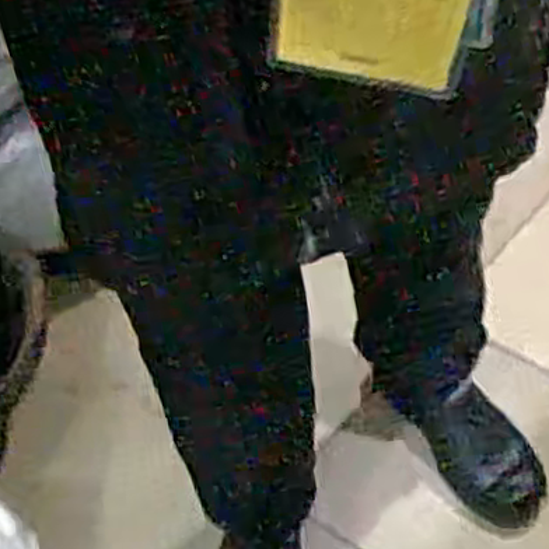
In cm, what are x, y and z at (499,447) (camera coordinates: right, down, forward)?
(29.1, 22.5, 122.6)

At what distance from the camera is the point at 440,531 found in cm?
117.7

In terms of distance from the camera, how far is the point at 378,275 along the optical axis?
41.67 inches

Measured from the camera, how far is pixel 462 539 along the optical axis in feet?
3.84

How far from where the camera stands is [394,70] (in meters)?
0.45

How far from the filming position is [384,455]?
122.8 centimetres

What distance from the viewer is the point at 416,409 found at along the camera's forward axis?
1256 millimetres

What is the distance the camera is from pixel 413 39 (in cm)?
43.2

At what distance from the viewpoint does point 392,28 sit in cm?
43.0

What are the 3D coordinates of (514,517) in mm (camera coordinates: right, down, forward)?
(302, 306, 1184)

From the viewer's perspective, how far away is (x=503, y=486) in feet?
3.94

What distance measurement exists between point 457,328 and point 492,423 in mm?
218

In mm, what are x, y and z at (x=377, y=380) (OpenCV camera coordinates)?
(139, 144, 1284)
